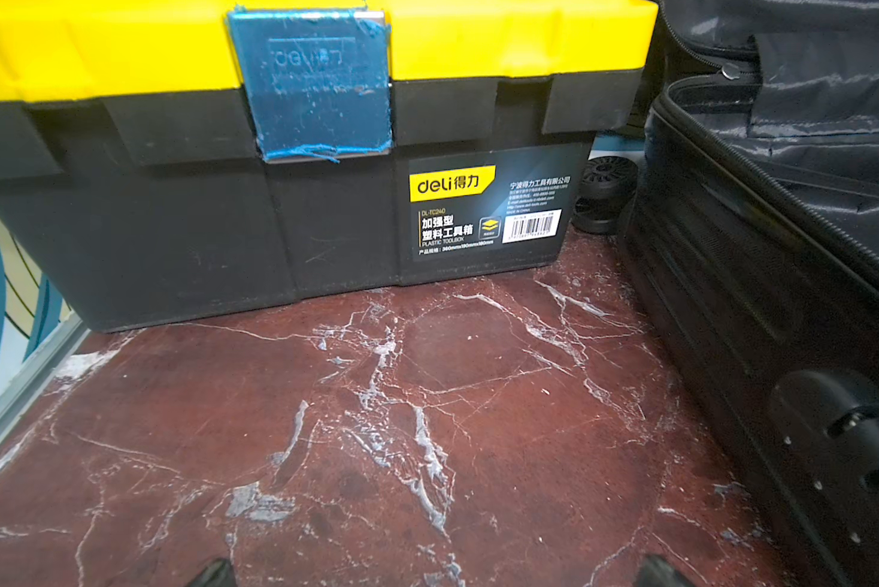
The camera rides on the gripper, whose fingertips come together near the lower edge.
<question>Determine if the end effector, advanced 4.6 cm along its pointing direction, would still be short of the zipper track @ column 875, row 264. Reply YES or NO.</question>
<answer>YES</answer>
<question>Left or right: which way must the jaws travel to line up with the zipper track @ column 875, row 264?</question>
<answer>Right</answer>
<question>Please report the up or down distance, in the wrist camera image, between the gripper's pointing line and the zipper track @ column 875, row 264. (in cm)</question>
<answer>Up by 5.0 cm</answer>
